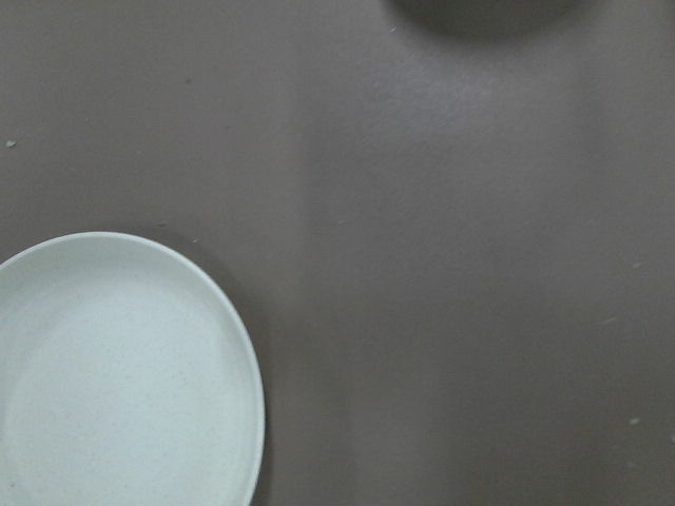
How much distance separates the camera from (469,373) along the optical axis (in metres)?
0.252

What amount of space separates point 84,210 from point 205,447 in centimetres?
16.5

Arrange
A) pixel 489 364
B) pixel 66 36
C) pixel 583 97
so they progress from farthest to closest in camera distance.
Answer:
1. pixel 66 36
2. pixel 583 97
3. pixel 489 364

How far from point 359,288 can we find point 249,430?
95 millimetres

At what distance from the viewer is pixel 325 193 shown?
0.284m

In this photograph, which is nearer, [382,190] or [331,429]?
[331,429]

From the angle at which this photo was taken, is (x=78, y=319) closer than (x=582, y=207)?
No

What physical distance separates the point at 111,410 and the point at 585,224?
0.282 meters

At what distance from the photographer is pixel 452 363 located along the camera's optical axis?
0.255m

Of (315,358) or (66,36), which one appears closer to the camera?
(315,358)

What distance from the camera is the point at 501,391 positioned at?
9.78 inches

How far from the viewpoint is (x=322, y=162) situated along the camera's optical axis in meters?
0.288

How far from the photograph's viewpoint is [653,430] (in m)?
0.234

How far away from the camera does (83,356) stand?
0.286 meters

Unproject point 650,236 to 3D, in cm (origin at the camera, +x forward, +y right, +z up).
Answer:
(25.2, 16.1, 0.8)

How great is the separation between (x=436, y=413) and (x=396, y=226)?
10.2 cm

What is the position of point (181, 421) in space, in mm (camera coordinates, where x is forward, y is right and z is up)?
(270, -87, -94)

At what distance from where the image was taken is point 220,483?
25.6cm

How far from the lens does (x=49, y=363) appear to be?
288 millimetres

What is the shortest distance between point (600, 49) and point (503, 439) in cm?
22.2

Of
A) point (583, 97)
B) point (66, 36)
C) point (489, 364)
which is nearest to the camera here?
point (489, 364)

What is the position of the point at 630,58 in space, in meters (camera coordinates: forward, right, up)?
(0.272, 0.163, 0.108)

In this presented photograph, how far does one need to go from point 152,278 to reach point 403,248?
14.4 cm
